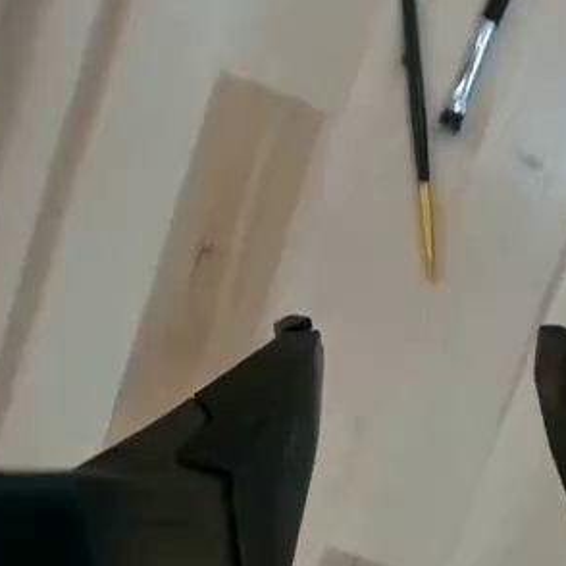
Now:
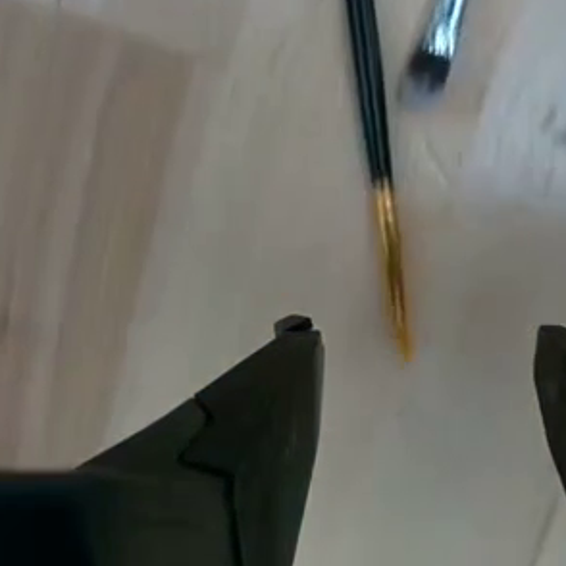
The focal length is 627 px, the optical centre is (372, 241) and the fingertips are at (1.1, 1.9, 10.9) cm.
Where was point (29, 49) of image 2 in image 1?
[239, 104]
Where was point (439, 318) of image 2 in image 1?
[453, 260]
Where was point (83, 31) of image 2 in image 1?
[268, 96]
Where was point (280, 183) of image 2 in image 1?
[368, 182]
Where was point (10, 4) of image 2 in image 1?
[231, 81]
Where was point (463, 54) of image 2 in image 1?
[470, 114]
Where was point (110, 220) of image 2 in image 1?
[275, 197]
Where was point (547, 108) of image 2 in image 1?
[517, 145]
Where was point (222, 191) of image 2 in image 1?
[336, 185]
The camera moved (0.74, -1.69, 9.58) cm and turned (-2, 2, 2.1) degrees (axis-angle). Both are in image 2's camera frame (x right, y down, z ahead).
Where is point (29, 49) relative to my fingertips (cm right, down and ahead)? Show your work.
Match in image 1: (239, 104)
Lens distortion: small
Corrected for the turn = (239, 104) rotated by (2, -2, -2.1) degrees = (209, 85)
Parallax in x = 209 - 29 = 180 px
Pixels from centre = 209 - 372 = -163 px
Depth = (focal length * move right - pixels from centre * move ahead) / parallax = (627 * 0.74 - (-163) * 9.58) / 180 = (463.98 - (-1561.54)) / 180 = 2025.52 / 180 = 11.3 cm
Right of the camera = (x - centre x) * depth / focal length = (29 - 372) * 11.3 / 627 = -6.2 cm
Down from the camera = (y - centre y) * depth / focal length = (49 - 241) * 11.3 / 627 = -3.5 cm
Offset = (right, down, depth) - fingertips = (-6.2, -3.5, 11.3) - (1.1, 1.9, 10.9) = (-7.3, -5.4, 0.4) cm
Would the fingertips close on that exact spot? no
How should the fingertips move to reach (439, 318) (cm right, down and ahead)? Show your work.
Match in image 1: (453, 260)
Lens distortion: small
Corrected for the turn = (453, 260) rotated by (2, -2, -2.1) degrees = (431, 236)
Parallax in y = 236 - 318 = -82 px
Pixels from centre = 236 - 241 = -5 px
Depth = (focal length * move down - pixels from centre * move ahead) / parallax = (627 * (-1.69) - (-5) * 9.58) / (-82) = (-1059.63 - (-47.9)) / (-82) = -1011.73 / (-82) = 12.3 cm
Right of the camera = (x - centre x) * depth / focal length = (439 - 372) * 12.3 / 627 = 1.3 cm
Down from the camera = (y - centre y) * depth / focal length = (318 - 241) * 12.3 / 627 = 1.5 cm
Offset = (right, down, depth) - fingertips = (1.3, 1.5, 12.3) - (1.1, 1.9, 10.9) = (0.2, -0.4, 1.4) cm
Would the fingertips close on that exact spot? maybe
